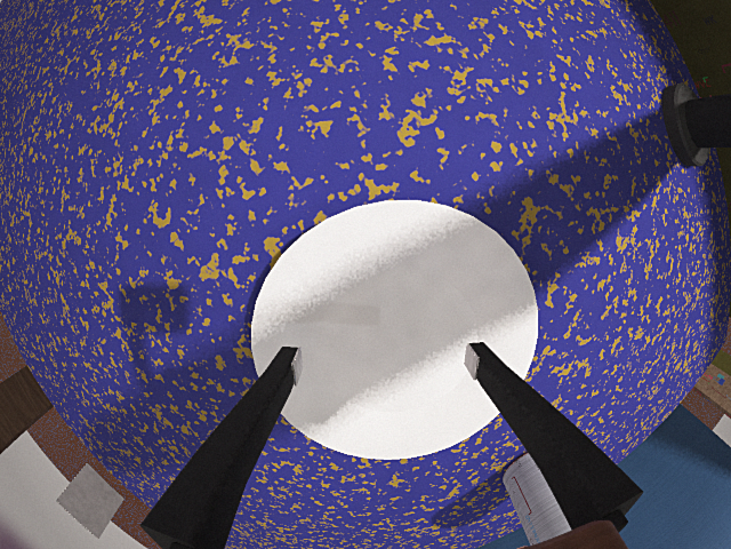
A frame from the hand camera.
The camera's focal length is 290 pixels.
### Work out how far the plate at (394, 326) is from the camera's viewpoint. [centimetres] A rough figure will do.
19 cm

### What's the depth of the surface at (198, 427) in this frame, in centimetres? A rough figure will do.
22 cm

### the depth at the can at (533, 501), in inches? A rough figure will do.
7 in

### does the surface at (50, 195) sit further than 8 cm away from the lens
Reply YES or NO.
YES

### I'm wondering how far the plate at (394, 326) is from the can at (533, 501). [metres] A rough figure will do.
0.22 m

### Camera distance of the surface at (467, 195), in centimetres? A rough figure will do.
18 cm

